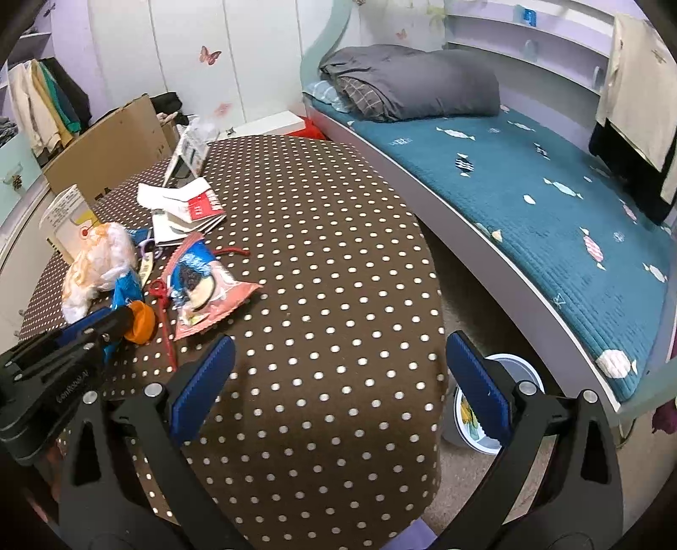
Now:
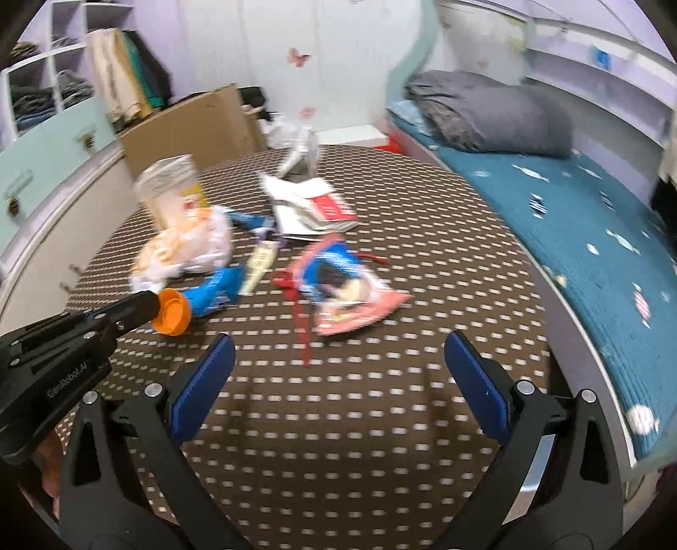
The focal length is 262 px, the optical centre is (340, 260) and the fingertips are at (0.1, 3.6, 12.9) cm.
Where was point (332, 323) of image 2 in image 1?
[186, 326]
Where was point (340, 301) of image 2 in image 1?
[193, 303]
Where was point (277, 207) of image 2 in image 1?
[153, 217]
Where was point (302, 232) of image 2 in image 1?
[172, 238]
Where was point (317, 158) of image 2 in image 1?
[205, 157]
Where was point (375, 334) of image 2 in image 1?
[232, 332]
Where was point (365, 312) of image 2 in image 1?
[215, 310]
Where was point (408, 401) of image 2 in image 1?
[261, 402]
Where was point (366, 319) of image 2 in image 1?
[215, 318]
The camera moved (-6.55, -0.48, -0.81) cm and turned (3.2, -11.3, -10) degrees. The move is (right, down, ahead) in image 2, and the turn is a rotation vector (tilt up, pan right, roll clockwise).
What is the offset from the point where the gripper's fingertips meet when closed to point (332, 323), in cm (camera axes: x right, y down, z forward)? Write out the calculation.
In image 1: (186, 326)
Lens distortion: too large to triangulate
Depth by eye ≈ 15.5 cm
Right of the camera = (x - centre x) · depth / focal length = (332 - 340) · 15.5 / 262 = -0.5 cm
Down from the camera = (y - centre y) · depth / focal length = (323 - 260) · 15.5 / 262 = 3.7 cm
Offset = (right, down, depth) - fingertips = (-0.5, 3.7, 15.5) - (0.1, 3.6, 12.9) = (-0.6, 0.1, 2.6) cm
Is that point where the fingertips would close? no
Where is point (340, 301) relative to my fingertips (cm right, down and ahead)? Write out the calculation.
In image 1: (193, 303)
Lens distortion: too large to triangulate
Depth by eye ≈ 16.1 cm
Right of the camera = (x - centre x) · depth / focal length = (340 - 340) · 16.1 / 262 = 0.0 cm
Down from the camera = (y - centre y) · depth / focal length = (301 - 260) · 16.1 / 262 = 2.5 cm
Offset = (right, down, depth) - fingertips = (0.0, 2.5, 16.1) - (0.1, 3.6, 12.9) = (-0.1, -1.1, 3.2) cm
Is that point where the fingertips would close? no
